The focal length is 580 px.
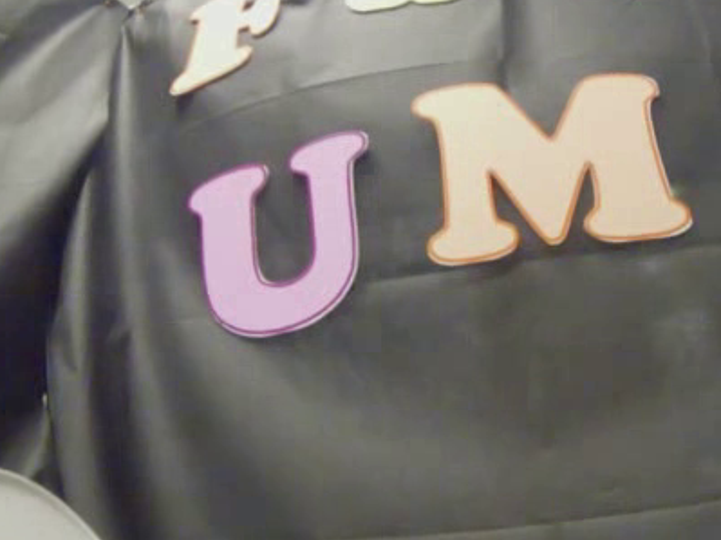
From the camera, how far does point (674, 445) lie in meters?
0.59

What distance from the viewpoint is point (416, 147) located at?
0.84 meters

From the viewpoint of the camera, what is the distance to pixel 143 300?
35.01 inches

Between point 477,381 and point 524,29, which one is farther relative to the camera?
point 524,29

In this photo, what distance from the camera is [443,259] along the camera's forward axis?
75.5 cm

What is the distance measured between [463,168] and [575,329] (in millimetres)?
301

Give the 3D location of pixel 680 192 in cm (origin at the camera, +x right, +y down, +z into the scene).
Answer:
(42.0, -14.0, 71.1)

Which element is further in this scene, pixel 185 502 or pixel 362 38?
pixel 362 38

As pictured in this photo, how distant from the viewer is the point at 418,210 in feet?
2.61

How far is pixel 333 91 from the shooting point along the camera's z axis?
0.92m

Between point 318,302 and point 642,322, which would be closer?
point 642,322

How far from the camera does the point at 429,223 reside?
2.571 feet

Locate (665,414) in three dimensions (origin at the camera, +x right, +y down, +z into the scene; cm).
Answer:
(36.6, 19.8, 61.0)

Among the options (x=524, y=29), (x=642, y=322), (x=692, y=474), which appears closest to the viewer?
(x=692, y=474)

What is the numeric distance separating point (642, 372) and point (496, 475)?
235 millimetres

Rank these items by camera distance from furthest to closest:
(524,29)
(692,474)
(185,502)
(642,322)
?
(524,29) > (185,502) > (642,322) > (692,474)

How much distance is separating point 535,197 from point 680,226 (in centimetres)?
19.9

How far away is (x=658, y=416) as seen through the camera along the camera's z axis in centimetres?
61.2

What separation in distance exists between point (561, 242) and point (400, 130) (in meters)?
0.32

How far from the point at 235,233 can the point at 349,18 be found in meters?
0.49

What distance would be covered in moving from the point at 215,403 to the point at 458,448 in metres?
0.35

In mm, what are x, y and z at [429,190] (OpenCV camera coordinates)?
(88, -124, 802)

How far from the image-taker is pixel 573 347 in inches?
26.48
